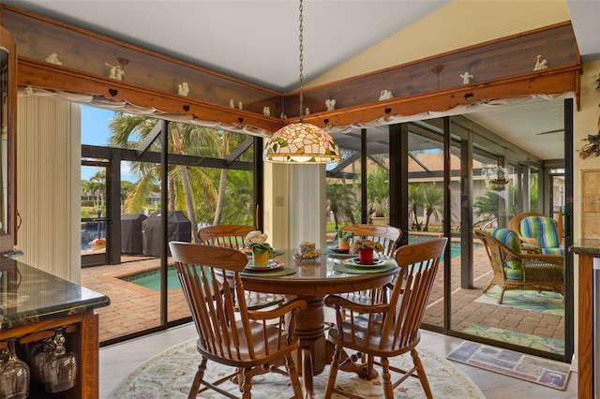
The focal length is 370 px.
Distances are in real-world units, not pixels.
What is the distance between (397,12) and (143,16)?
212 centimetres

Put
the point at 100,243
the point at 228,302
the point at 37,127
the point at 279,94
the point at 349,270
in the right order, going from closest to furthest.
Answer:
the point at 228,302
the point at 349,270
the point at 37,127
the point at 100,243
the point at 279,94

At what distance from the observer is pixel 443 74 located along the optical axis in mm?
3229

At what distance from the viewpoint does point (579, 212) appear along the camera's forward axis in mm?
2615

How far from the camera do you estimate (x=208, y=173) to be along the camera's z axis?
3.96 m

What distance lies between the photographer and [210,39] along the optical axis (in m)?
3.25

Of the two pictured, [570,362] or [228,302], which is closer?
[228,302]

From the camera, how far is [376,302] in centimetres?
272

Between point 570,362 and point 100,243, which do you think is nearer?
point 570,362

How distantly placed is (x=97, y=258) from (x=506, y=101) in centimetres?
365

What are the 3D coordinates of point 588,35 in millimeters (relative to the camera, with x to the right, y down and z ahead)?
(1680, -959, 2164)

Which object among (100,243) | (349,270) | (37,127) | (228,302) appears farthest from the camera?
(100,243)

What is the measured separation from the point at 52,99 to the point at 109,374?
1.97 metres

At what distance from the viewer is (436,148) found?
11.5 ft

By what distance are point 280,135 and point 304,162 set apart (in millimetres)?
412

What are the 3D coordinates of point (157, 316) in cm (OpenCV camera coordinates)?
(-138, 113, 361)

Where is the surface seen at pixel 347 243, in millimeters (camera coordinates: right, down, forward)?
(364, 342, 2852)

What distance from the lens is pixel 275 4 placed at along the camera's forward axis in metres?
2.93

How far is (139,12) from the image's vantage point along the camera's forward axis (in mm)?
2762

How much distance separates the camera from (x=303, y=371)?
2.23 m

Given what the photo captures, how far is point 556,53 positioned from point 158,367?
367 cm

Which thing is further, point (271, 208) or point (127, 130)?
point (271, 208)

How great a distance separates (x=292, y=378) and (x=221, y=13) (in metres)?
2.68
